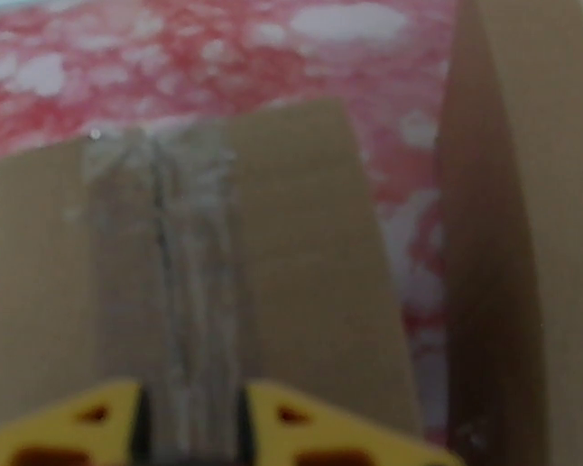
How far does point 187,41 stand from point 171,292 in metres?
0.303

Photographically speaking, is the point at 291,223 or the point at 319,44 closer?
the point at 291,223

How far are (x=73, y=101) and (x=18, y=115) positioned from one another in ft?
0.155

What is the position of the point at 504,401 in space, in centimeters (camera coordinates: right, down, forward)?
(7.9, 6.5, 20.3)

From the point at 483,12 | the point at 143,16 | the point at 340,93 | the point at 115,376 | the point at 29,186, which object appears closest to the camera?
the point at 115,376

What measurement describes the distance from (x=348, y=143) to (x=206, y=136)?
0.149 feet

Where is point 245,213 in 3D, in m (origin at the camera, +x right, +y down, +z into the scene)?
(-0.014, -0.006, 0.181)

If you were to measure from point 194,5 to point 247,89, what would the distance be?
0.097 m

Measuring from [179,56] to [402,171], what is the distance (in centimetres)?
18.5

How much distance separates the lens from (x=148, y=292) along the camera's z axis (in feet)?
0.571

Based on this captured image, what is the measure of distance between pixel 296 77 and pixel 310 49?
26mm

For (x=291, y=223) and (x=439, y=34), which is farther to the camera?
(x=439, y=34)

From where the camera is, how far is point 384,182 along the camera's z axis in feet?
1.216

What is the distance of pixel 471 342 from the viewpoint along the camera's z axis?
266mm

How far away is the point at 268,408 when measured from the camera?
0.088 metres

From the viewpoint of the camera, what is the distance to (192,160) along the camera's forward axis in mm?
187

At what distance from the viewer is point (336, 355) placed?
6.63 inches

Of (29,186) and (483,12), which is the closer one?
(29,186)

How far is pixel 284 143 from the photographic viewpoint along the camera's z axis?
0.619 feet

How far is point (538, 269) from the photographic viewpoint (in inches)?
6.83

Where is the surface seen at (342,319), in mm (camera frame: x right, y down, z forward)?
(15, 25, 172)

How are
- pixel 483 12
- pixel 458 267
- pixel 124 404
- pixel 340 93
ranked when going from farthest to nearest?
pixel 340 93
pixel 458 267
pixel 483 12
pixel 124 404

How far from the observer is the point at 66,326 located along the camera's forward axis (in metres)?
0.172
